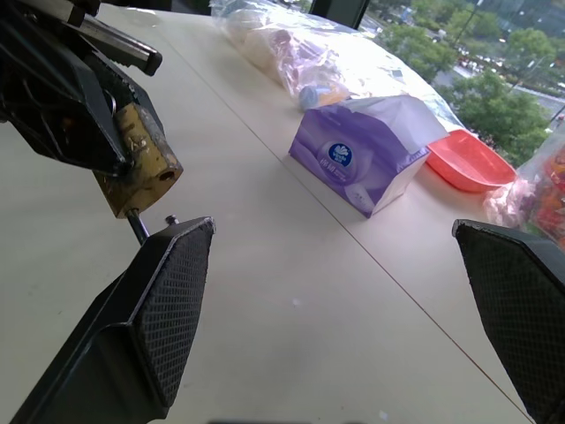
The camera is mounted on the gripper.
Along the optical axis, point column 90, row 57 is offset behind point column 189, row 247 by 63 mm.
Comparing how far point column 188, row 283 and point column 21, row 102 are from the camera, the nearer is point column 188, row 283.
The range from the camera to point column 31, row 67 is 105 mm.
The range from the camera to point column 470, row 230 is 92 mm.
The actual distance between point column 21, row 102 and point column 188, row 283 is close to 83 mm.
